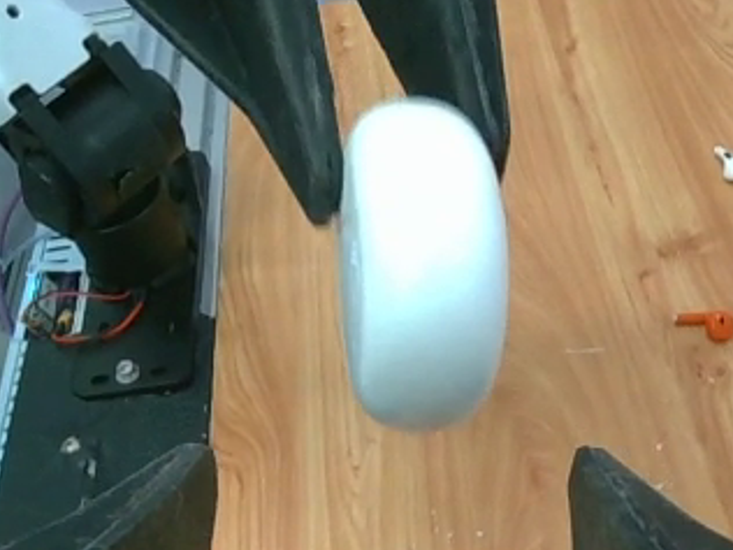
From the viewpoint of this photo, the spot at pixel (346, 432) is 48 cm away.
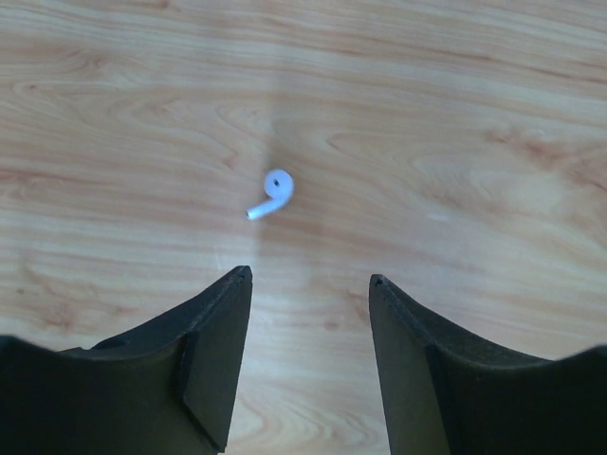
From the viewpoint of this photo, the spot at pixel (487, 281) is 21 cm away.
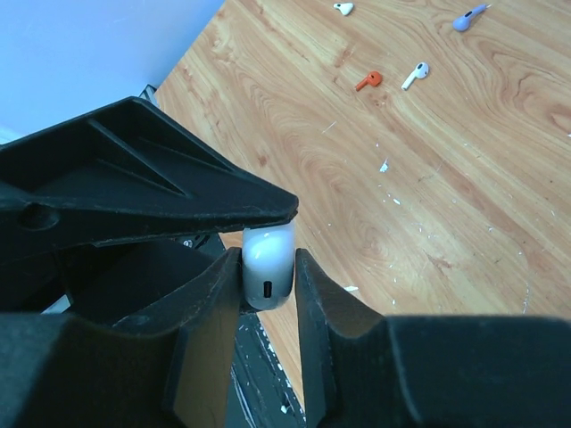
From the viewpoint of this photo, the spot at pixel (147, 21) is 63 cm away.
